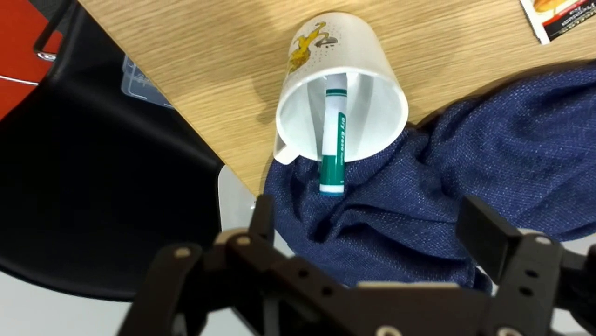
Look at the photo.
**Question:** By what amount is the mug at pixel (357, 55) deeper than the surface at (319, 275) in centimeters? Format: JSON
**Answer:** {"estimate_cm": 13.4}

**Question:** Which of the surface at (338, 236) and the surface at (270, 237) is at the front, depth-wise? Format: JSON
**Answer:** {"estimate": "surface at (270, 237)"}

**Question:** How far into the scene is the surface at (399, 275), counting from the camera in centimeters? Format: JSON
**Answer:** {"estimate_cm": 36.1}

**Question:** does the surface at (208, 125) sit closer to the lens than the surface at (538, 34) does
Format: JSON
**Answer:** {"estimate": false}

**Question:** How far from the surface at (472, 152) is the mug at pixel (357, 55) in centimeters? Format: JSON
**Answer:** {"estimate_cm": 20.6}

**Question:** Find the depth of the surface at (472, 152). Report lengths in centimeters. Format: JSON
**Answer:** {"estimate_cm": 36.1}

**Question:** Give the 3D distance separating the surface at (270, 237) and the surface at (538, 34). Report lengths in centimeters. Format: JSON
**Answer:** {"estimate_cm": 30.3}

